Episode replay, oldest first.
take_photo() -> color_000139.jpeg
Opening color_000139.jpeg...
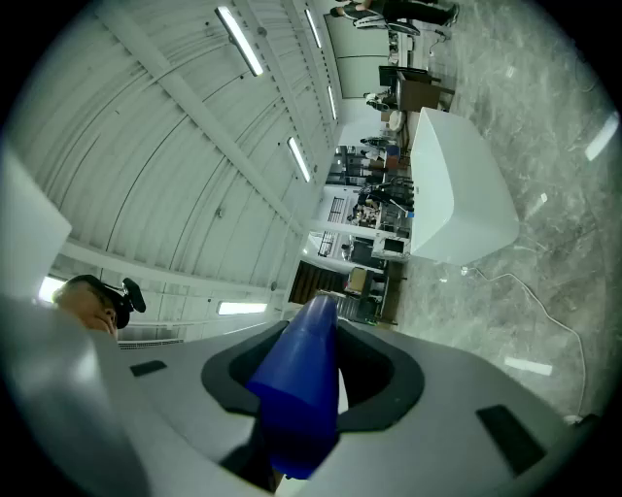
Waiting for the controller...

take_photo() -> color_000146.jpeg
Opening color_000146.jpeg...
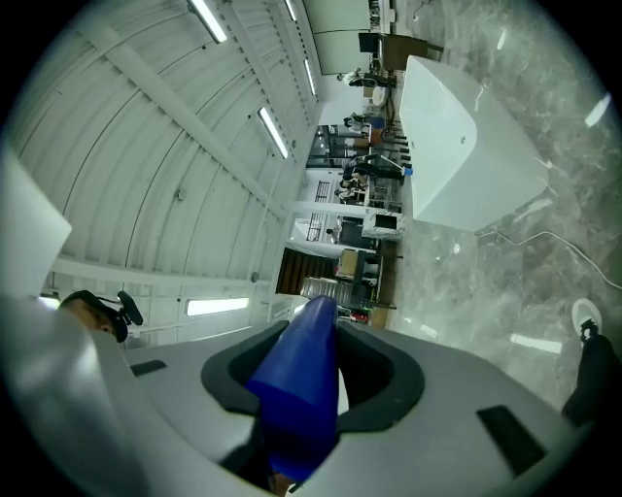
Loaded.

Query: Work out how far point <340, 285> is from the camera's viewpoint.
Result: Approx. 3.28 meters.
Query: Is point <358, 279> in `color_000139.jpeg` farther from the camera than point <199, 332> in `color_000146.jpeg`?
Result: Yes.
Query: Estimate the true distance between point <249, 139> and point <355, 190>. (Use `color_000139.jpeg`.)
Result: Approx. 4.14 meters.
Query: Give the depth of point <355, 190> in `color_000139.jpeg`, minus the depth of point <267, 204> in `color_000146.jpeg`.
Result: 2.26 meters.
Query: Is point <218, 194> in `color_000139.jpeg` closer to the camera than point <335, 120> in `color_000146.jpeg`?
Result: Yes.
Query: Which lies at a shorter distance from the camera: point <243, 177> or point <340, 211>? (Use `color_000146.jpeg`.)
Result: Point <243, 177>.
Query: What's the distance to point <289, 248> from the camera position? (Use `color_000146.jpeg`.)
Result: Approx. 4.20 meters.
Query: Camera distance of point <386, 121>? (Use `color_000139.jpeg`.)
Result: Approx. 4.25 meters.
